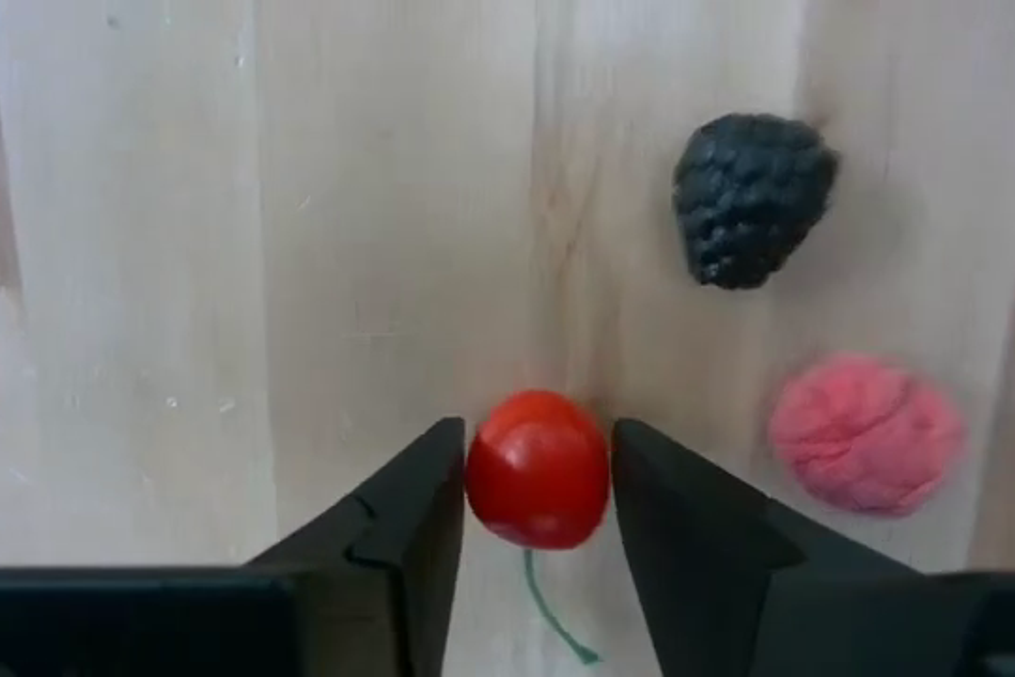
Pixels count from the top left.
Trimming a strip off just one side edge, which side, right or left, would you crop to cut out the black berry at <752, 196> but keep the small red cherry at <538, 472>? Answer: right
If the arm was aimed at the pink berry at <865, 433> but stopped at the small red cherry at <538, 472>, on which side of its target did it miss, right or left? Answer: left
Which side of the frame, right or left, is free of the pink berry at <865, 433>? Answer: left
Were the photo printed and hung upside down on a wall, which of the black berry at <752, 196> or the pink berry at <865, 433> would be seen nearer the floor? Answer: the black berry
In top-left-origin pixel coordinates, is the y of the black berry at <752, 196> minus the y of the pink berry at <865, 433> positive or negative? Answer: negative
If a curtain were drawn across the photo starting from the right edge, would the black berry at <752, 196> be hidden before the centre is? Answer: yes
